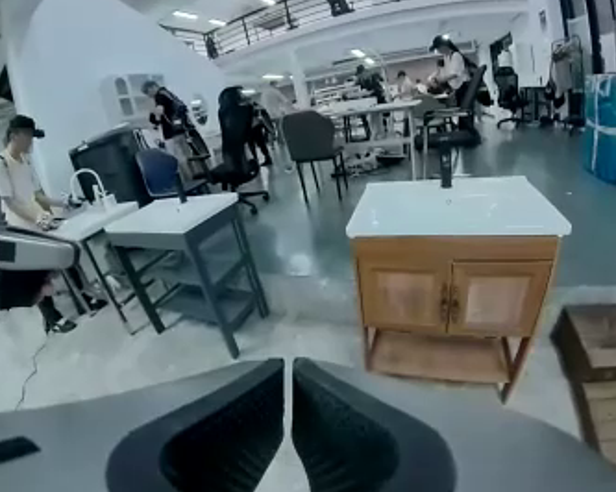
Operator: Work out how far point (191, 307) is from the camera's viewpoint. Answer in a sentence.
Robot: Point (191, 307) is at a depth of 1.59 meters.
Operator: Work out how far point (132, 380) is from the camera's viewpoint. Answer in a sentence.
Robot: Point (132, 380) is at a depth of 1.35 meters.
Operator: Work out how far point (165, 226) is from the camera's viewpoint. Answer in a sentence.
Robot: Point (165, 226) is at a depth of 1.19 meters.
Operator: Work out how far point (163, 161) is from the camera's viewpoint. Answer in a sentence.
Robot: Point (163, 161) is at a depth of 2.29 meters.
